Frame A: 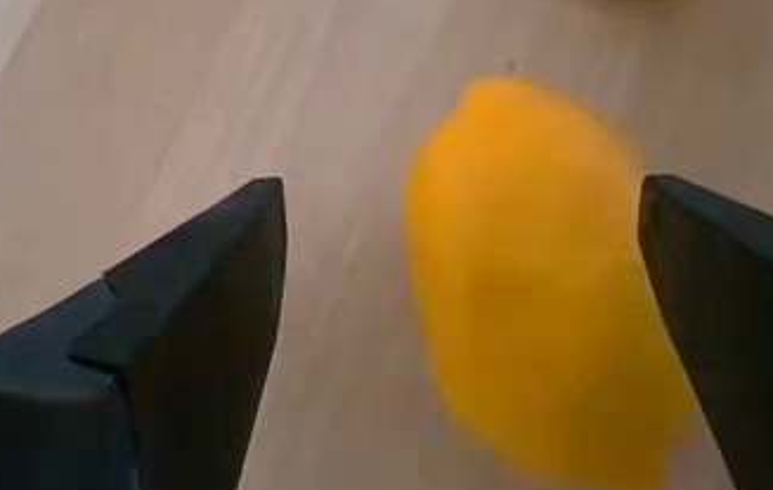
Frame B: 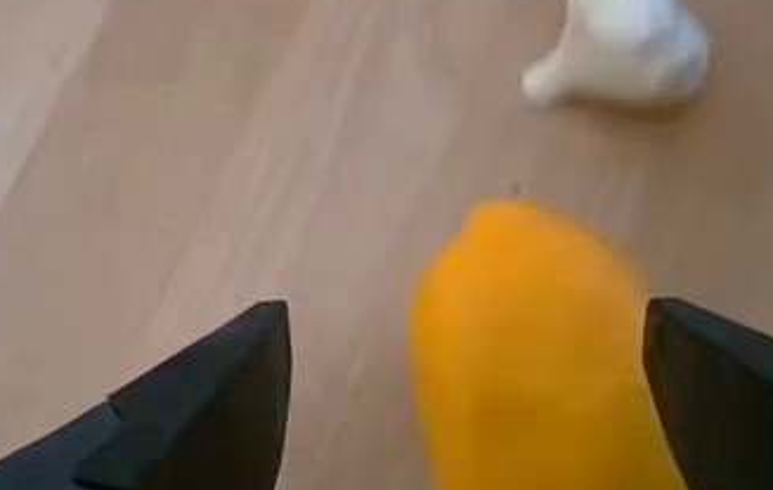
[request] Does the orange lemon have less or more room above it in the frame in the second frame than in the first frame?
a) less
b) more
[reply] b
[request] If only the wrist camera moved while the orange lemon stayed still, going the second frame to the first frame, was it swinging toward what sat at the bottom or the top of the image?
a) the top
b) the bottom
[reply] b
